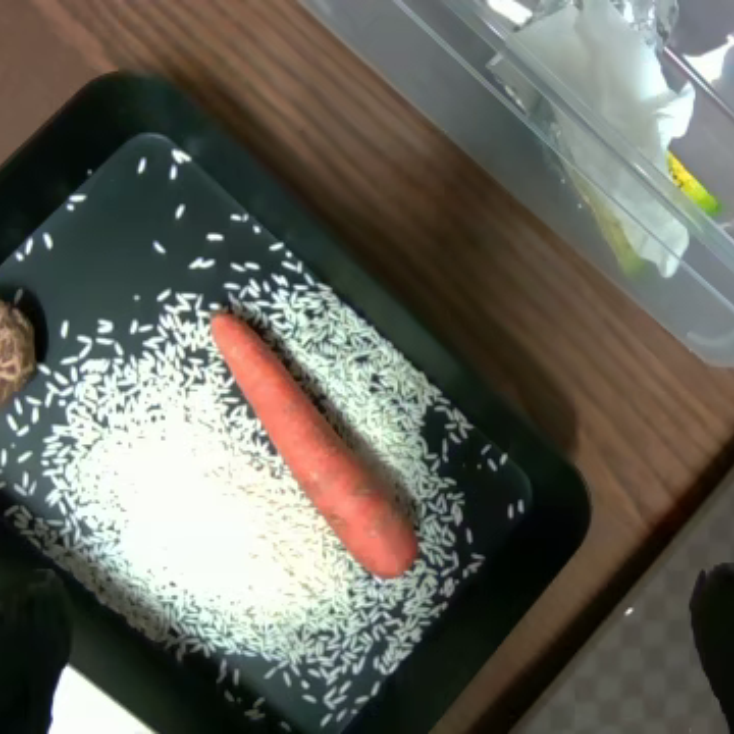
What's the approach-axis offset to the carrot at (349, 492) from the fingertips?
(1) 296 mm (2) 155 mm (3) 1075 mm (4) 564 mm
2
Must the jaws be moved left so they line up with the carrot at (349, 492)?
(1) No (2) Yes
2
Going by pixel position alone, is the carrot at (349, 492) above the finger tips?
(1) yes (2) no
1
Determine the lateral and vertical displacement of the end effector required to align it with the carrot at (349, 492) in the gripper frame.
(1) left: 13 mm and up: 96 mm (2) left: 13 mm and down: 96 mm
2
